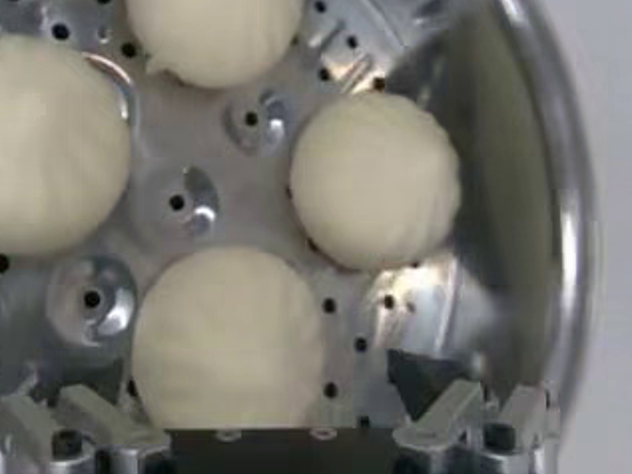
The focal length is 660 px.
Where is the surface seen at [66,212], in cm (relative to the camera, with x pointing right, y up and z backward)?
(-8.0, 0.8, -20.4)

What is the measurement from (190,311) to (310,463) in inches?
3.37

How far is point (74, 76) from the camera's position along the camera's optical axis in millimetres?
205

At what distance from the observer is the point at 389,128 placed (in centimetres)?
26.5

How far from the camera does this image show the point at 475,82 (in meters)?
0.296

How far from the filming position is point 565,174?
0.919 feet

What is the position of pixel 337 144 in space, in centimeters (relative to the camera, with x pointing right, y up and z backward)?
(0.8, 3.7, -26.4)

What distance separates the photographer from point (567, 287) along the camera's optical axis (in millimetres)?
273

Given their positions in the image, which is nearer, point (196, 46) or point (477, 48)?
point (196, 46)

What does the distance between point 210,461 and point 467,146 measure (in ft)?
0.644

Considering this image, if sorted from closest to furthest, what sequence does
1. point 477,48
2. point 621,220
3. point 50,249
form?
point 50,249 → point 477,48 → point 621,220

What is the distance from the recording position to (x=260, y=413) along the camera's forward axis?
0.239 meters

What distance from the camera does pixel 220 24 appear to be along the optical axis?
24.1cm

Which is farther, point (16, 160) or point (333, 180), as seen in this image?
point (333, 180)

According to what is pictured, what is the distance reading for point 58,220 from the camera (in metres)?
0.204

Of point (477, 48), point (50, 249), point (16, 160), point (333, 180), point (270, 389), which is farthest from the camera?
point (477, 48)

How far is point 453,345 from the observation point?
305 millimetres

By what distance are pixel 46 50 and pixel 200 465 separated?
14.0 cm

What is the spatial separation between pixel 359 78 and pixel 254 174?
7.1cm

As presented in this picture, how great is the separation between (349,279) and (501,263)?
65mm

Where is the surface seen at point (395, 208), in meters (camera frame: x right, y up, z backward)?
(0.031, 0.012, -0.268)

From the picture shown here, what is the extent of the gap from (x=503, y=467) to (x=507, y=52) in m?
0.188

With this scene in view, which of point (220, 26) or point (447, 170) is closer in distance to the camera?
point (220, 26)
